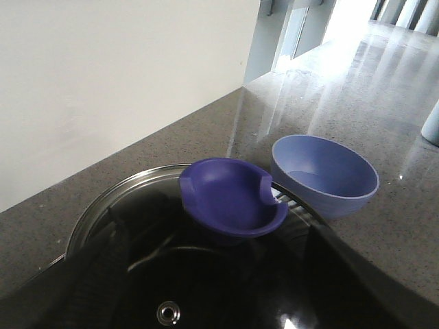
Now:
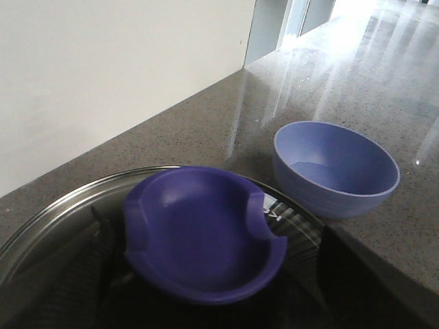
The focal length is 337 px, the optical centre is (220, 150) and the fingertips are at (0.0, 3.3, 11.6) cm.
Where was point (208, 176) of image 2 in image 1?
[232, 165]
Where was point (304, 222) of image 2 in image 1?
[298, 207]
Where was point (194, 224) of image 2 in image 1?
[223, 194]
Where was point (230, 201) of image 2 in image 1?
[246, 181]
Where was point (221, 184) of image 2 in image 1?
[241, 170]
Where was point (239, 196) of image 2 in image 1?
[255, 177]
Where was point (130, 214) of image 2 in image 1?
[183, 186]
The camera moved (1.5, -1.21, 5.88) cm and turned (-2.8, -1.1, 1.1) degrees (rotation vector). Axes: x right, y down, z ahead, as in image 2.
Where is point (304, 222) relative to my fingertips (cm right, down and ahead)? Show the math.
Same point in image 1: (298, 207)
Lens distortion: small
Without the rotation = (298, 207) rotated by (2.8, 1.1, -1.1) degrees = (305, 189)
Parallax in y = 189 - 222 = -33 px
Pixels from centre = 189 - 150 = 39 px
Depth = (focal length * move down - pixels from centre * move ahead) / parallax = (337 * (-1.21) - 39 * 5.88) / (-33) = (-407.77 - 229.32) / (-33) = -637.09 / (-33) = 19.3 cm
Right of the camera = (x - centre x) * depth / focal length = (304 - 220) * 19.3 / 337 = 4.8 cm
Down from the camera = (y - centre y) * depth / focal length = (222 - 150) * 19.3 / 337 = 4.1 cm
From the fingertips = (right, down, depth) - fingertips = (4.8, 4.1, 19.3) - (0.0, 3.3, 11.6) = (4.8, 0.8, 7.7) cm
If I closed now, would that point be between the fingertips? no
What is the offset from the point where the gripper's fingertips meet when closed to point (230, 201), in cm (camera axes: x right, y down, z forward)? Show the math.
Same point in image 1: (246, 181)
Lens distortion: small
Without the rotation = (246, 181) rotated by (2.8, 1.1, -1.1) degrees = (253, 164)
Parallax in y = 164 - 201 = -37 px
Pixels from centre = 164 - 150 = 14 px
Depth = (focal length * move down - pixels from centre * move ahead) / parallax = (337 * (-1.21) - 14 * 5.88) / (-37) = (-407.77 - 82.32) / (-37) = -490.09 / (-37) = 13.2 cm
Right of the camera = (x - centre x) * depth / focal length = (230 - 220) * 13.2 / 337 = 0.4 cm
Down from the camera = (y - centre y) * depth / focal length = (201 - 150) * 13.2 / 337 = 2.0 cm
From the fingertips = (right, down, depth) - fingertips = (0.4, 2.0, 13.2) - (0.0, 3.3, 11.6) = (0.4, -1.3, 1.6) cm
If I closed now, would that point be between the fingertips? no
